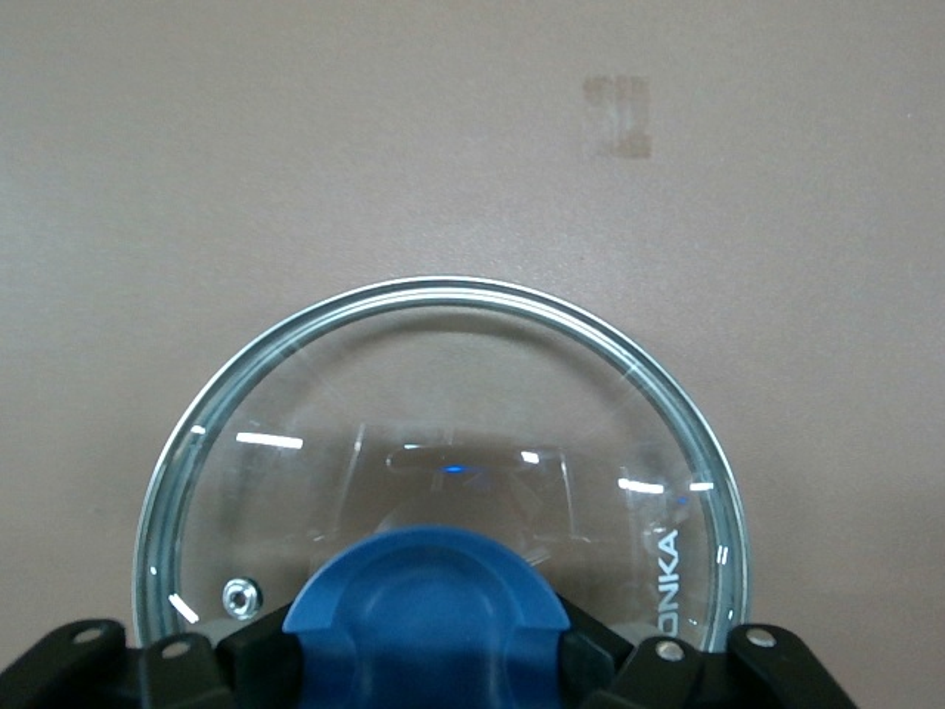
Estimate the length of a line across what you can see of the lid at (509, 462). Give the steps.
Actual size ≈ 17.0 cm
Opposite edges: (159, 459), (726, 465)
Apparent size = sqrt((726 - 159)^2 + (465 - 459)^2) = 567 px
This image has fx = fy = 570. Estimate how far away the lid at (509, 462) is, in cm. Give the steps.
Distance from the camera = focal length * actual size / apparent size = 570 * 17.0 / 567 = 17.1 cm
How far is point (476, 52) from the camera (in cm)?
19.7
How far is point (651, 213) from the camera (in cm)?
19.5
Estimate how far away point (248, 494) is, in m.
0.19
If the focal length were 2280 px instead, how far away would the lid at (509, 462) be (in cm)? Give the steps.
Distance from the camera = focal length * actual size / apparent size = 2280 * 17.0 / 567 = 68.4 cm
